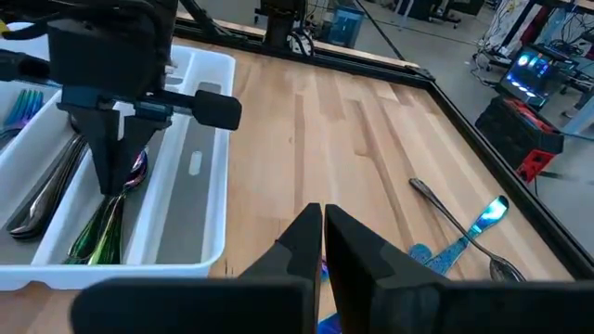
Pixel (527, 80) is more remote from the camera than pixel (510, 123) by 49 inches.
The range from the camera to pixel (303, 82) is 23 inches.
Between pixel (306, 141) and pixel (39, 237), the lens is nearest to pixel (39, 237).
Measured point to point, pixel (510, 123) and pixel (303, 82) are 64 inches apart.
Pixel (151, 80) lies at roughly 9 inches from the camera.
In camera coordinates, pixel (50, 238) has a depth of 8 inches.
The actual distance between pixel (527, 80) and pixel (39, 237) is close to 149 inches.
